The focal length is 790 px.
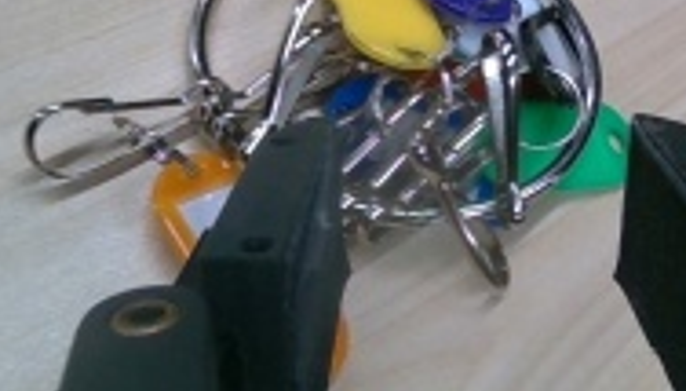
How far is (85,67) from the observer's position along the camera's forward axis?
0.16 meters

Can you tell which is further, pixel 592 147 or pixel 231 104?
pixel 592 147

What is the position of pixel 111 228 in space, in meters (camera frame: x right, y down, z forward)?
(-0.041, 0.006, 0.147)

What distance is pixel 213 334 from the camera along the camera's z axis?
72 mm

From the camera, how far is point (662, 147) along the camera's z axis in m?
0.09

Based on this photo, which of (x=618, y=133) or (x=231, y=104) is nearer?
(x=231, y=104)

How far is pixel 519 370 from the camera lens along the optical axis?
157mm

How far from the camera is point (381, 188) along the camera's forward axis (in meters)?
0.15

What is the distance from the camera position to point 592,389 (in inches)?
6.30

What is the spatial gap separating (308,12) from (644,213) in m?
0.09

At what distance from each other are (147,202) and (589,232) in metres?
0.10

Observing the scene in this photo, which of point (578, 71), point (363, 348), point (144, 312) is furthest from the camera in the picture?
point (578, 71)

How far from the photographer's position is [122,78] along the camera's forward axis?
159 mm

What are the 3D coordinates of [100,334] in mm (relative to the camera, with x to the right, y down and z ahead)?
(-20, 12, 71)

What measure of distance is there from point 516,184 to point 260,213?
0.297ft

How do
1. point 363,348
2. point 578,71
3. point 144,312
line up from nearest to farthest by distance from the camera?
1. point 144,312
2. point 363,348
3. point 578,71

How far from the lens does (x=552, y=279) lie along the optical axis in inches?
6.61

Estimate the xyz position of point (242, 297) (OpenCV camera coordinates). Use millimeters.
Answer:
(-9, 9, 76)

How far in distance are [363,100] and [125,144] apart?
46 millimetres

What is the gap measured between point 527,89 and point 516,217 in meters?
0.03

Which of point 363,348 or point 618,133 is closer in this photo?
point 363,348

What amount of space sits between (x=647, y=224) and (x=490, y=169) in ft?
0.22

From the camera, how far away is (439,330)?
0.16 m
